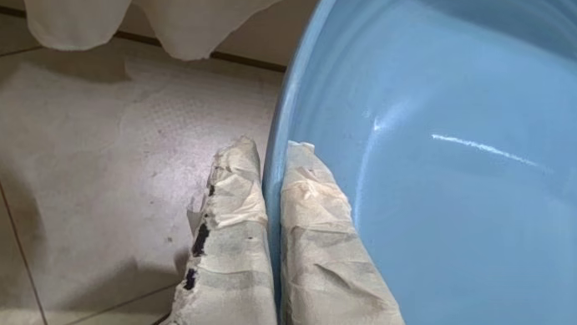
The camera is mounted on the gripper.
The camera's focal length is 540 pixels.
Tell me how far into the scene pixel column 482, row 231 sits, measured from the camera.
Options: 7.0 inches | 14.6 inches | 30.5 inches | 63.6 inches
7.0 inches
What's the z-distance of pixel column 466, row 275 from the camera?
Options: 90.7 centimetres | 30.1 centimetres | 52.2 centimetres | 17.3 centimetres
17.3 centimetres
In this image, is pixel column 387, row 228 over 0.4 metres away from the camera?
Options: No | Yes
No
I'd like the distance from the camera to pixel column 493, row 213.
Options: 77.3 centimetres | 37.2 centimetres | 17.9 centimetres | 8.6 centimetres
17.9 centimetres
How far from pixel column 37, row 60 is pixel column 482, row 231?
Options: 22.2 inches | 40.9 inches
22.2 inches
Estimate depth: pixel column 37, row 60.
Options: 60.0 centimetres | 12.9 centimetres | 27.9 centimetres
60.0 centimetres
